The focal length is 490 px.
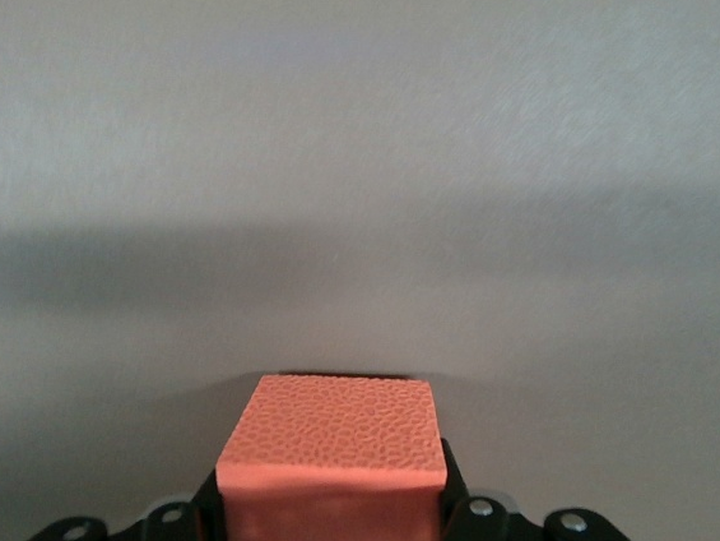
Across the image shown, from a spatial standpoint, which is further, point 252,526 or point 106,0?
point 106,0

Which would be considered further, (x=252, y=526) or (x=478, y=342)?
(x=478, y=342)

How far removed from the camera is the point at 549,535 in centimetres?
10.2

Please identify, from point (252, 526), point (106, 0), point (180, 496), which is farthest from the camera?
point (180, 496)

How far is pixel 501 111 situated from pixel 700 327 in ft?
0.367

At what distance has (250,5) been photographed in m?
0.166

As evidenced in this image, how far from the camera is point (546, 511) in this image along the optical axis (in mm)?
193

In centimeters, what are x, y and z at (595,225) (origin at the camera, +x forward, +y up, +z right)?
(17.6, 1.6, 8.6)

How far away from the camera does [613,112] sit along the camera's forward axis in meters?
0.171

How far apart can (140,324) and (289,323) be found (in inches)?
2.14

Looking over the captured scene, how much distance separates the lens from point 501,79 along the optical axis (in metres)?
0.169

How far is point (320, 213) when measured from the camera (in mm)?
175

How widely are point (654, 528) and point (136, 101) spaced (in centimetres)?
25.6

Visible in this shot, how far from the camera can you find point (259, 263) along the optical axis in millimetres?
178

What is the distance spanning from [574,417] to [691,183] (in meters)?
0.097

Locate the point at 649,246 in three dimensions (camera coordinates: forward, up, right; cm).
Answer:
(17.8, 0.9, 10.7)

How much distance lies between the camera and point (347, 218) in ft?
0.577

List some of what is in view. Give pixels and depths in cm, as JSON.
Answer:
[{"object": "orange block", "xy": [331, 462], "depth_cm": 12.1}]
